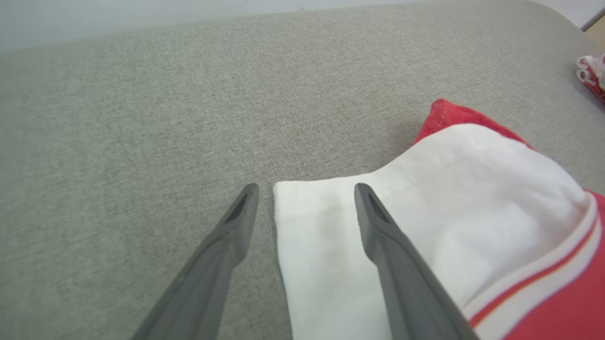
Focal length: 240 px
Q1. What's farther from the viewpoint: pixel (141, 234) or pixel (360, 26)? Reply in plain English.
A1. Between pixel (141, 234) and pixel (360, 26), the greater distance from the camera belongs to pixel (360, 26).

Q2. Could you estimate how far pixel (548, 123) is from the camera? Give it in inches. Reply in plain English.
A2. The distance from the camera to pixel (548, 123) comes out to 6.9 in.

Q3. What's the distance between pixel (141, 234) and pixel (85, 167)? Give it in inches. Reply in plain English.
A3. In the real scene, pixel (141, 234) and pixel (85, 167) are separated by 1.8 in, point to point.

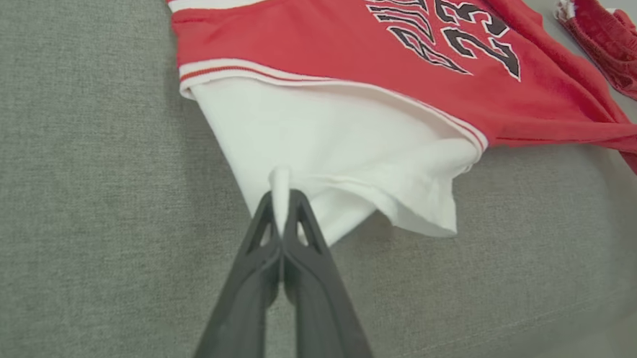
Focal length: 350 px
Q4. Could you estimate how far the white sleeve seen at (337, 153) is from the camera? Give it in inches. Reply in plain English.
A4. The distance from the camera to the white sleeve seen at (337, 153) comes out to 6.0 in.

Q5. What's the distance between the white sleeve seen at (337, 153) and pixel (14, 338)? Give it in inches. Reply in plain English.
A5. In the real scene, the white sleeve seen at (337, 153) and pixel (14, 338) are separated by 5.4 in, point to point.

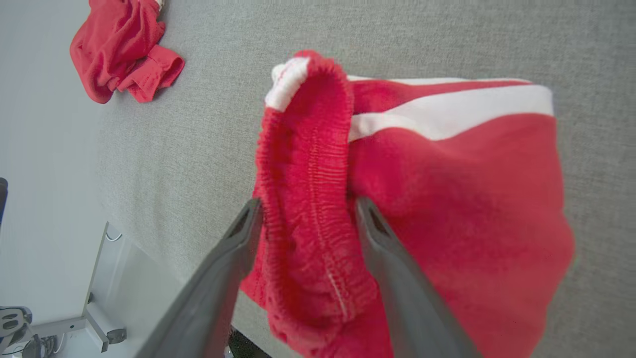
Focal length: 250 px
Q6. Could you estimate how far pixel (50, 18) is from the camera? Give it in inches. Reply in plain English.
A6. The distance from the camera to pixel (50, 18) comes out to 24.1 in.

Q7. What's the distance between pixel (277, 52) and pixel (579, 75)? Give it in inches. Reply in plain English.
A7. In the real scene, pixel (277, 52) and pixel (579, 75) are separated by 6.9 in, point to point.

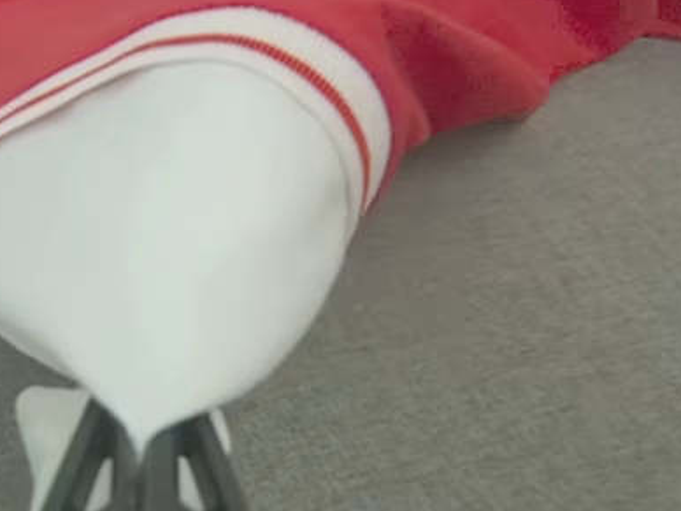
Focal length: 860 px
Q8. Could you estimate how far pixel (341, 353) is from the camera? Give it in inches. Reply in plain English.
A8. The distance from the camera to pixel (341, 353) comes out to 7.0 in.

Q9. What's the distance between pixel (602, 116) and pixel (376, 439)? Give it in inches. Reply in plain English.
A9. In the real scene, pixel (602, 116) and pixel (376, 439) are separated by 5.4 in, point to point.

